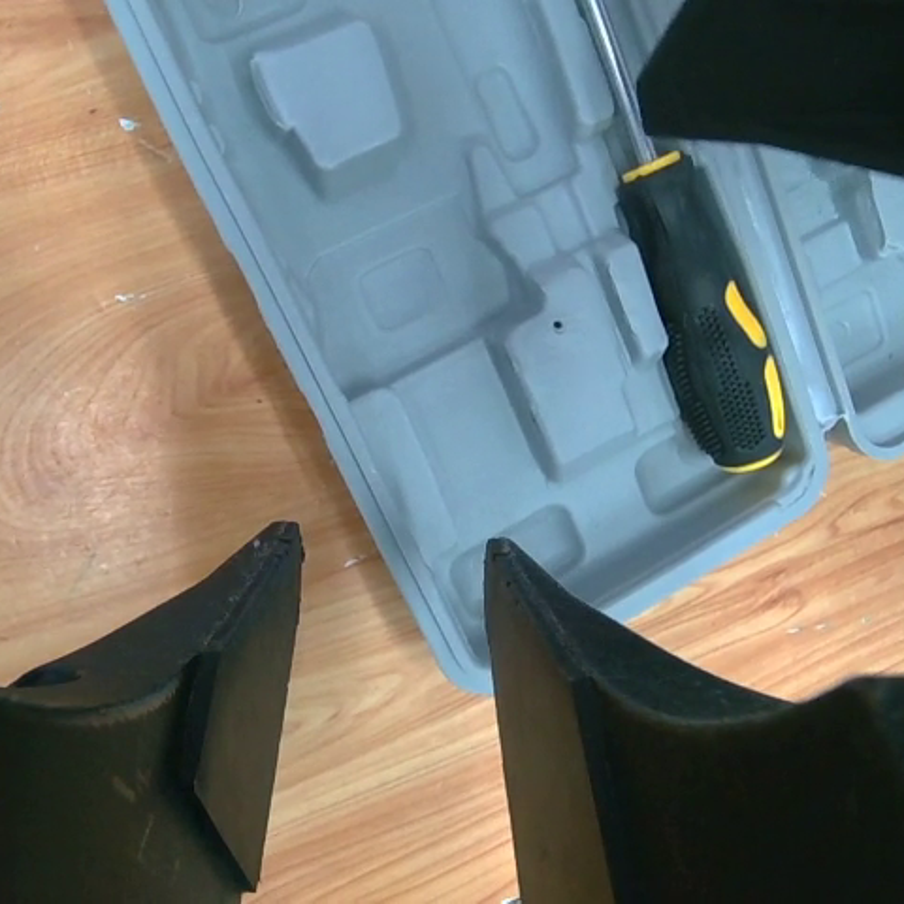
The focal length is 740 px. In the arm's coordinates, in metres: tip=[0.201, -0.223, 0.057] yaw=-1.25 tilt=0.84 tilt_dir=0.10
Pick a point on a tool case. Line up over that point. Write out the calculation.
Tool case: at (402, 161)
Where the gripper would land: (365, 529)
Error right in the picture ≈ 0.010 m
Error up in the picture ≈ 0.090 m
Picture right, in the arm's axes = (cos(yaw), sin(yaw)) = (cos(-1.25), sin(-1.25)) = (0.315, -0.949)
Picture up, in the arm's axes = (-sin(yaw), cos(yaw)) = (0.949, 0.315)
Move = error right · picture right + error up · picture up = 0.010 · (0.315, -0.949) + 0.090 · (0.949, 0.315) = (0.089, 0.019) m
Target = tip + move = (0.201, -0.223) + (0.089, 0.019) = (0.290, -0.204) m
Distance to move = √(0.089² + 0.019²) = 0.091 m
Lined up before the move (within 0.02 m)? 0.091 ≥ 0.02, so no
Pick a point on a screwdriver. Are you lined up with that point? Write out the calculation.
Screwdriver: at (718, 358)
Where the gripper would land: (365, 529)
Error right in the picture ≈ 0.088 m
Error up in the picture ≈ 0.042 m
Picture right, in the arm's axes = (cos(yaw), sin(yaw)) = (cos(-1.25), sin(-1.25)) = (0.315, -0.949)
Picture up, in the arm's axes = (-sin(yaw), cos(yaw)) = (0.949, 0.315)
Move = error right · picture right + error up · picture up = 0.088 · (0.315, -0.949) + 0.042 · (0.949, 0.315) = (0.068, -0.070) m
Target = tip + move = (0.201, -0.223) + (0.068, -0.070) = (0.269, -0.293) m
Distance to move = √(0.068² + (-0.070)²) = 0.098 m
Lined up (within 0.02 m)? 0.098 ≥ 0.02, so no
